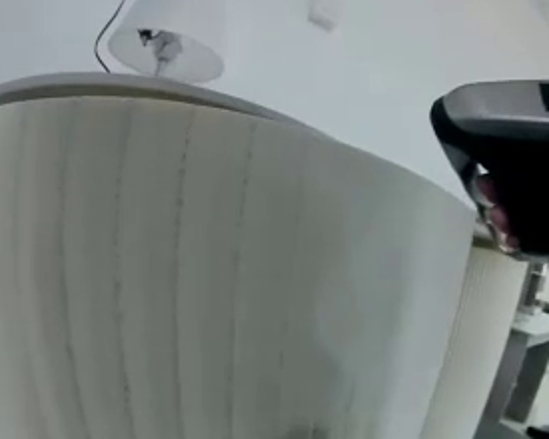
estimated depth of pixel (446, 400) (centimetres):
56.5
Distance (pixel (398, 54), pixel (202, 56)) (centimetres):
77.0
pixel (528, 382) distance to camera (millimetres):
1216
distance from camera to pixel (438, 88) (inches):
44.7
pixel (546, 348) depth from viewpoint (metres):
1.203
